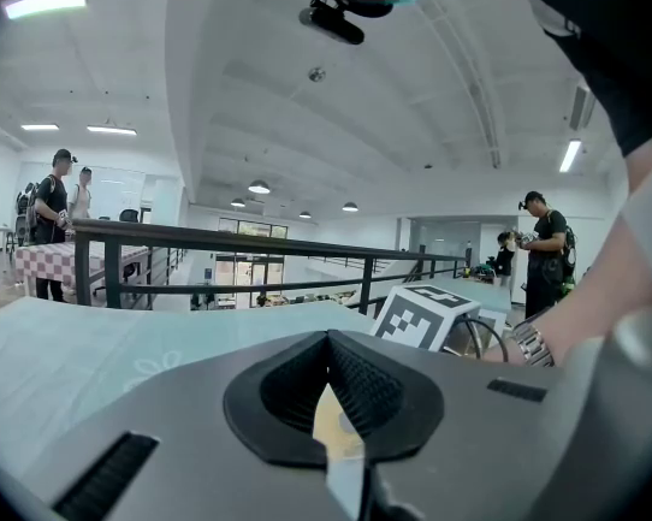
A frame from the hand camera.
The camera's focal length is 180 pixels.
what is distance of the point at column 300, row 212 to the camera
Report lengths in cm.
645.4
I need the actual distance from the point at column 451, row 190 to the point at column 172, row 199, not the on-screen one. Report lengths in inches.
282.8
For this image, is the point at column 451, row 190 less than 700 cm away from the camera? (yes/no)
yes
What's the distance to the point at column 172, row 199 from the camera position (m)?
3.313
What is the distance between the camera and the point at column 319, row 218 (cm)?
648.0
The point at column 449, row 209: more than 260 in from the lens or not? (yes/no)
no
